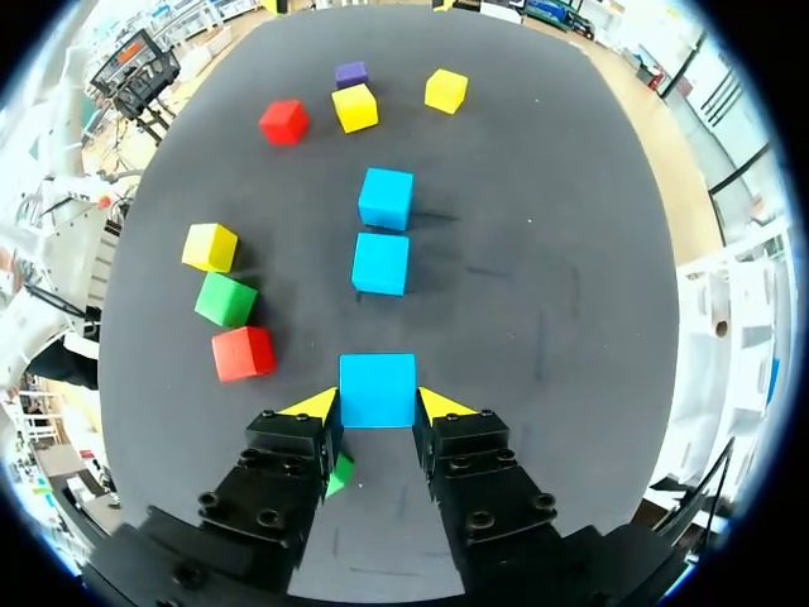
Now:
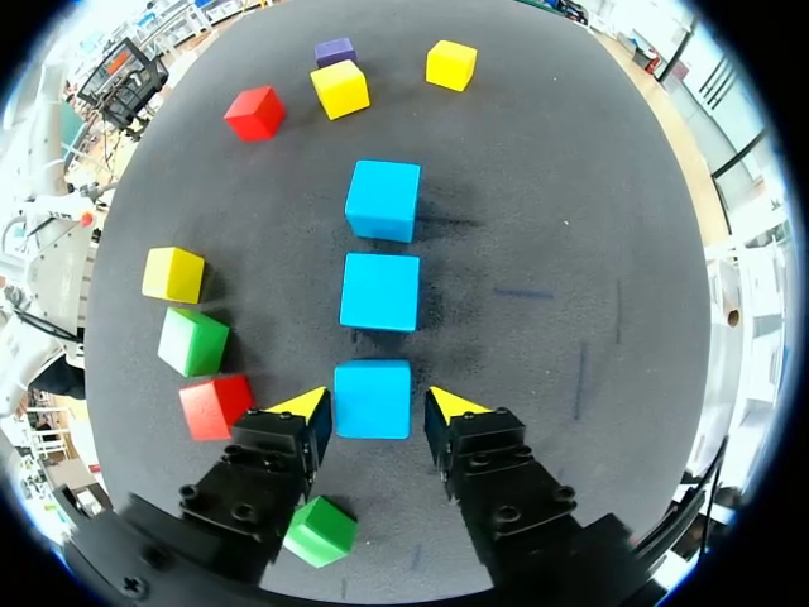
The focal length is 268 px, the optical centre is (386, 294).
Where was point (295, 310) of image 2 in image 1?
[313, 278]
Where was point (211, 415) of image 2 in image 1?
[241, 357]
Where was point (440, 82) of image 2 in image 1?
[436, 106]
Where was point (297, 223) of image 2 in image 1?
[318, 212]
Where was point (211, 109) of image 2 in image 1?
[242, 113]
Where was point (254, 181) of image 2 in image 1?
[283, 177]
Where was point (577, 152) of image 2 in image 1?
[549, 163]
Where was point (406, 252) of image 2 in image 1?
[401, 234]
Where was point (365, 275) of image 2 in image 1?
[371, 249]
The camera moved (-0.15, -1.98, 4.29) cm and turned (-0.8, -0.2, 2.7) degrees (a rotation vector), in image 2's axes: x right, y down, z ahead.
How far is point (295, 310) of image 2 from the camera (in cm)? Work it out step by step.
In image 1: (313, 278)
Lens distortion: small
Corrected for the turn = (313, 278) rotated by (0.8, 0.2, -2.7) degrees = (313, 278)
Disparity in y = 278 - 310 = -32 px
Pixels from centre = 278 - 294 = -16 px
Depth = (focal length * move down - pixels from centre * move ahead) / disparity = (268 * (-1.98) - (-16) * 4.29) / (-32) = (-530.64 - (-68.64)) / (-32) = -462 / (-32) = 14.4 cm
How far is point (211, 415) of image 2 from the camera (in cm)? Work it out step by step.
In image 1: (241, 357)
Lens distortion: too large to triangulate
Depth ≈ 10.1 cm
